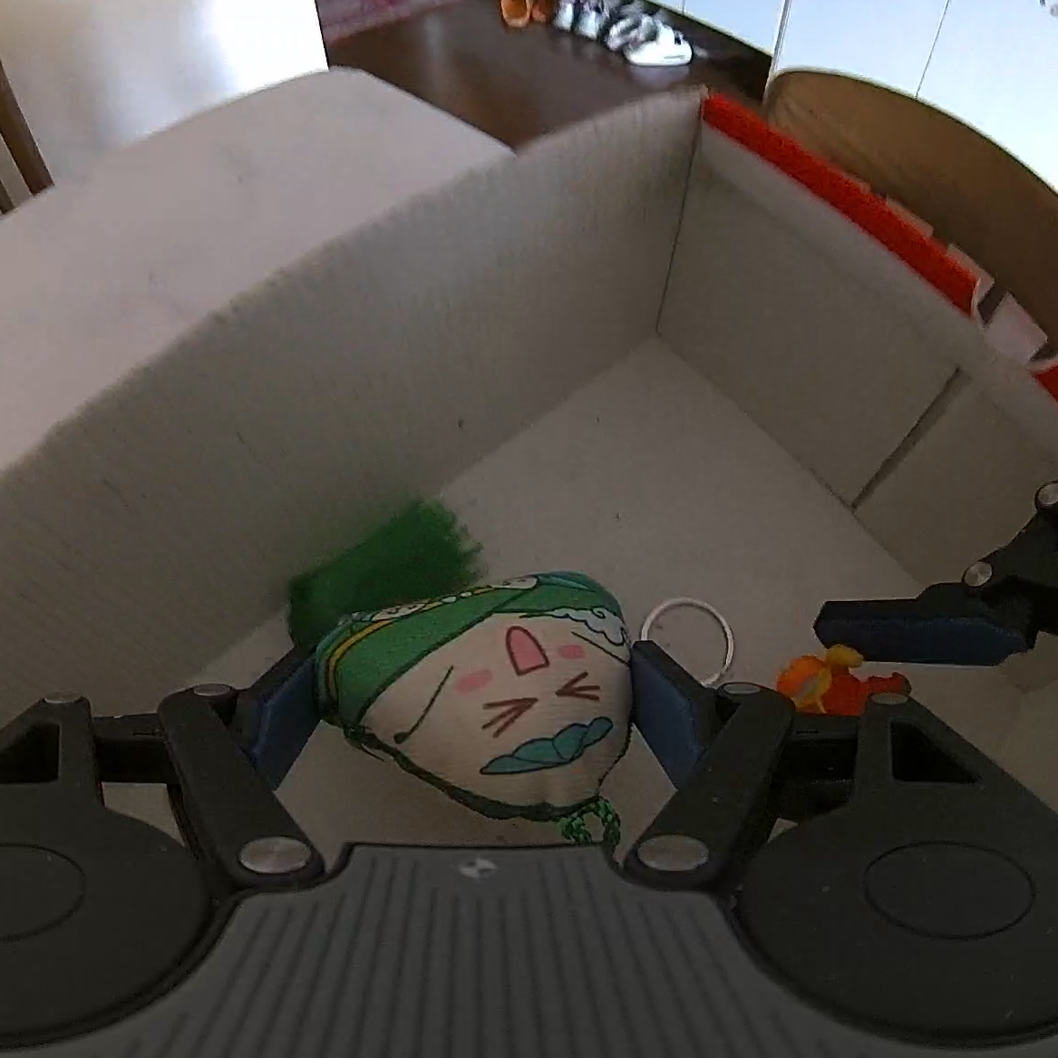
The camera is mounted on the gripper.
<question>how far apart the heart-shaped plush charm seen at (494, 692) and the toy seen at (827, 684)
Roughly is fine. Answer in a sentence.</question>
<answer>A string stretched from the heart-shaped plush charm seen at (494, 692) to the toy seen at (827, 684) would measure 8 centimeters.</answer>
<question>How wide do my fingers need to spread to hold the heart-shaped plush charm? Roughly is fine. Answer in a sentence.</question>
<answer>The true width of the heart-shaped plush charm is 6 centimeters.</answer>
